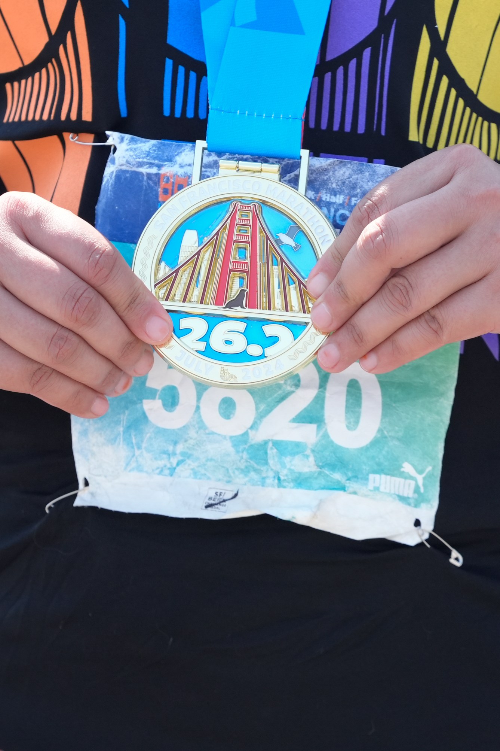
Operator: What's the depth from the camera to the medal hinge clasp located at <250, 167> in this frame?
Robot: About 373 mm
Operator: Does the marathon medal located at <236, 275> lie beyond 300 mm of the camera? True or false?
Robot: True
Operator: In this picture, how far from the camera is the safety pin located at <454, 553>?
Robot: About 371 mm
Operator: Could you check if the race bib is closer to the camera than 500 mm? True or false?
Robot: True
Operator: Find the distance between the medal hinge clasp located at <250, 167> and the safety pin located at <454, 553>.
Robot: About 216 mm
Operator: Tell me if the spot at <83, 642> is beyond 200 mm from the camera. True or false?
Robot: True
